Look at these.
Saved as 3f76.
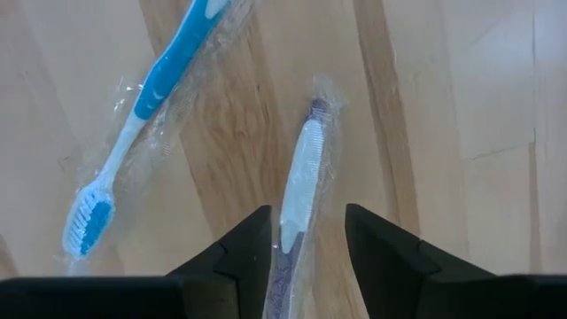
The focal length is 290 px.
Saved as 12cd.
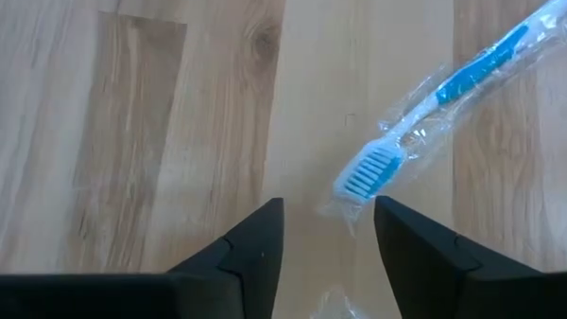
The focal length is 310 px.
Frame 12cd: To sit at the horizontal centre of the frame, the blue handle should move left.
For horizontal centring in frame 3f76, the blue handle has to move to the right.
